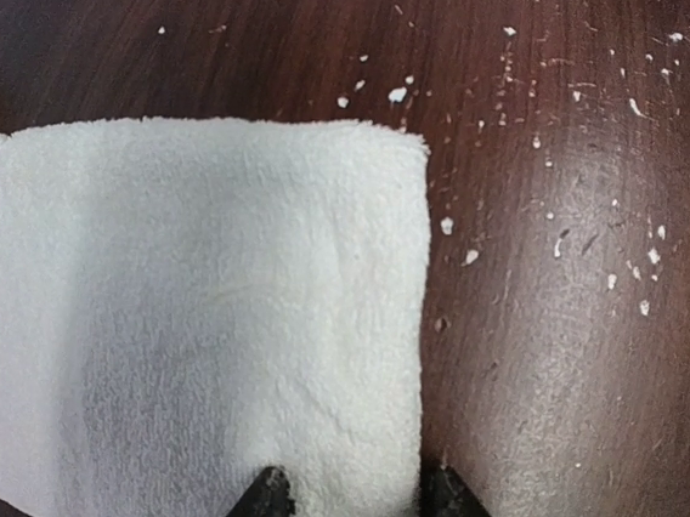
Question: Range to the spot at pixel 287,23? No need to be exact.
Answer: Approx. 12 centimeters

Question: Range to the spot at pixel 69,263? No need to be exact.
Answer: Approx. 11 centimeters

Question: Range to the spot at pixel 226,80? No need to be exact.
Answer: Approx. 12 centimeters

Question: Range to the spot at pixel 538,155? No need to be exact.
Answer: Approx. 10 centimeters

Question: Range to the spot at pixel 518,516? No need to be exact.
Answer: Approx. 9 centimeters

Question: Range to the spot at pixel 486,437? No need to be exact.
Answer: Approx. 9 centimeters

